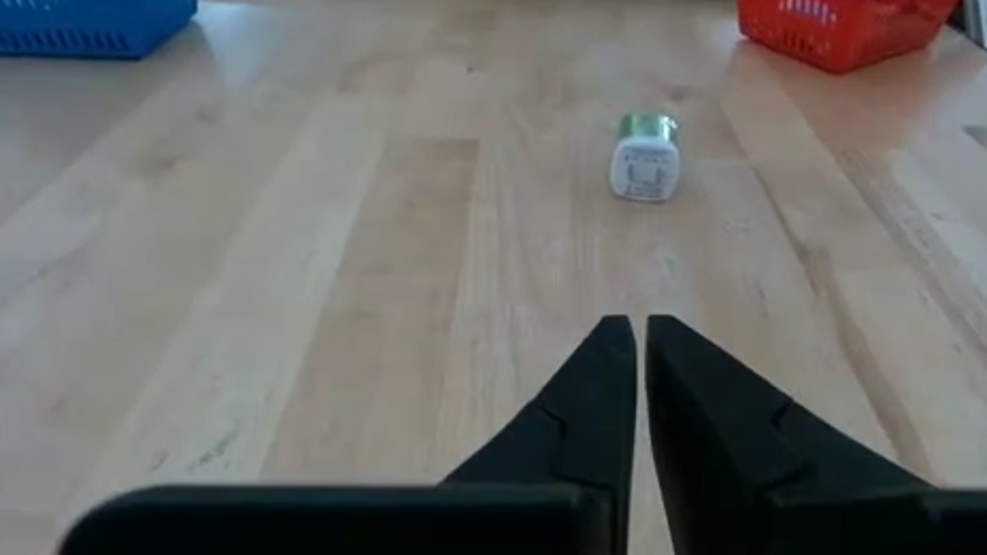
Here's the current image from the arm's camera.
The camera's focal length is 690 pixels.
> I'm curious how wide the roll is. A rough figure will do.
3 cm
